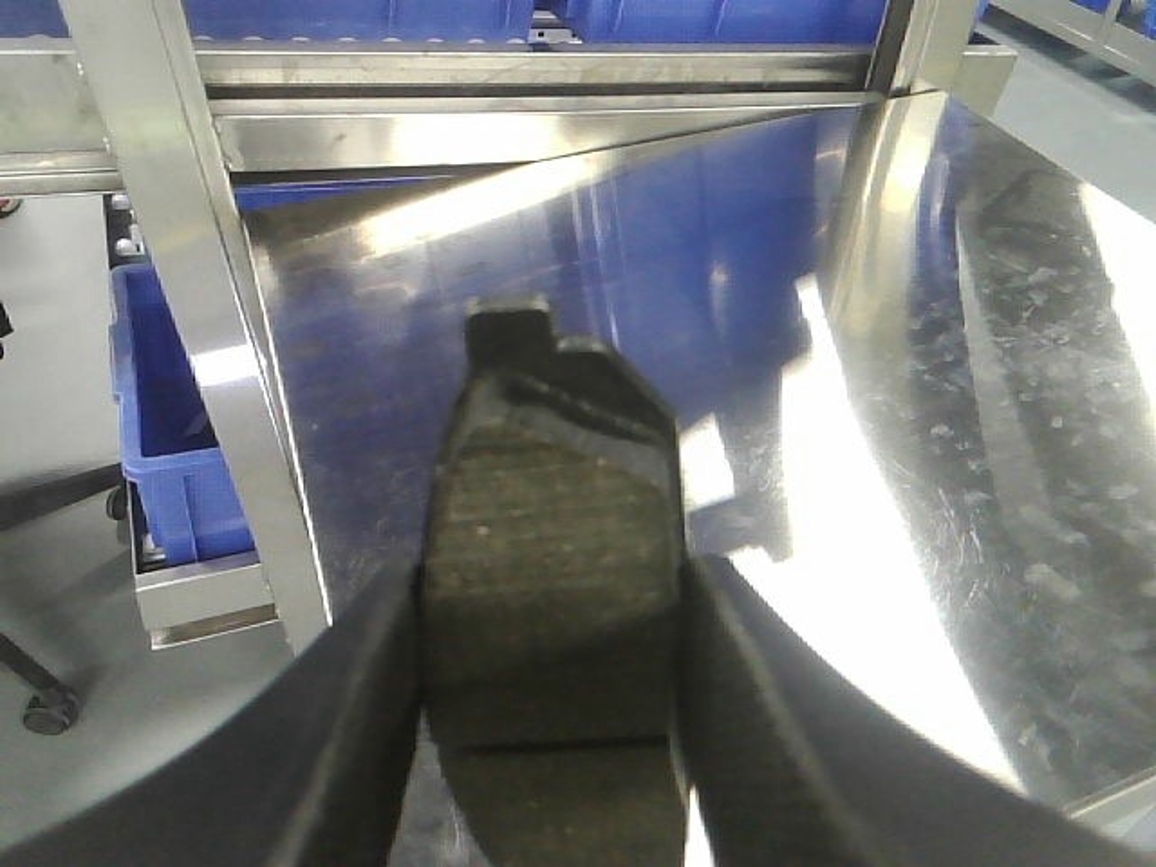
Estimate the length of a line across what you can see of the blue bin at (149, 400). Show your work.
Physical size ≈ 36.4 cm
Edge pixels: (113, 300), (208, 559)
Size in pixels = √((208 - 113)² + (559 - 300)²) = 276 px
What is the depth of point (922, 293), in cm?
57.4
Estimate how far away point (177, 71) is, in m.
0.54
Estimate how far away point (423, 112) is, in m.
0.65
